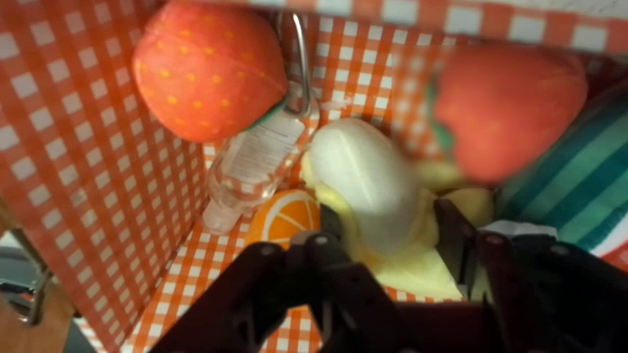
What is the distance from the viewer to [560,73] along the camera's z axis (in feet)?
0.385

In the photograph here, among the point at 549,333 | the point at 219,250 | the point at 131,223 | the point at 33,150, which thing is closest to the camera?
the point at 549,333

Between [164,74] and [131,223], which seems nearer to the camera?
[164,74]

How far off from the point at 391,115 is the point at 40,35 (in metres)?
0.138

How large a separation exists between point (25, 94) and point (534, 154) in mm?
163

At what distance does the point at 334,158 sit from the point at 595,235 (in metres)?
0.108

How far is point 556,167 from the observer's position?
0.472ft

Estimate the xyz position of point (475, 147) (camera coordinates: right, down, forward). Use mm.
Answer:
(60, -11, 134)

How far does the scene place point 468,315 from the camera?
93 millimetres

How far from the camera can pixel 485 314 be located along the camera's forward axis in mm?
92

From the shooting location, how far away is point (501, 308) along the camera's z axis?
85 millimetres

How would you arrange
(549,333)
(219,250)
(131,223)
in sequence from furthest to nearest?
(219,250) → (131,223) → (549,333)

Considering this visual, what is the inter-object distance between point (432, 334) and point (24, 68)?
0.122m

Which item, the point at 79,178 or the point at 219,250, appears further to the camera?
the point at 219,250

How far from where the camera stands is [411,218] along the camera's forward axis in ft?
0.483

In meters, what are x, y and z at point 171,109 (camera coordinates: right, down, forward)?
(-0.048, -0.023, 0.120)

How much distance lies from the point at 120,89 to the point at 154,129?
2.7 centimetres

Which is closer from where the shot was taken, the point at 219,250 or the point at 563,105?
the point at 563,105

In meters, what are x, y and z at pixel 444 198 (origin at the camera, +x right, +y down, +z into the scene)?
(0.059, 0.010, 0.163)

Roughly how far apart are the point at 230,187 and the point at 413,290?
107 mm

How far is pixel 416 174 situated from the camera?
161 mm

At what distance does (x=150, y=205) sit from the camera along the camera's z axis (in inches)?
6.45

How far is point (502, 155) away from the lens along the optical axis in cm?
13.2
